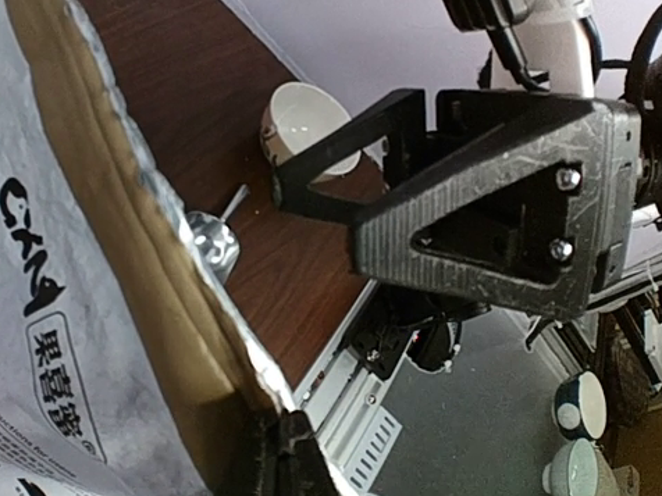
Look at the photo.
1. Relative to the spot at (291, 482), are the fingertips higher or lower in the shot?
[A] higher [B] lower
A
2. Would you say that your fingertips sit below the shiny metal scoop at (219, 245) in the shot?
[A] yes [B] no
A
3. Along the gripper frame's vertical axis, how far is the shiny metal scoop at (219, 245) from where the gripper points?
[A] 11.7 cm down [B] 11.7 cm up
A
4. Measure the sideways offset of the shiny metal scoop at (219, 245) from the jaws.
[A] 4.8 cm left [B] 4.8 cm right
A
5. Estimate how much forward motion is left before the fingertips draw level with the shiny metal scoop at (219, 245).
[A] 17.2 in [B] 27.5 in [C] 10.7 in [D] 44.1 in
C
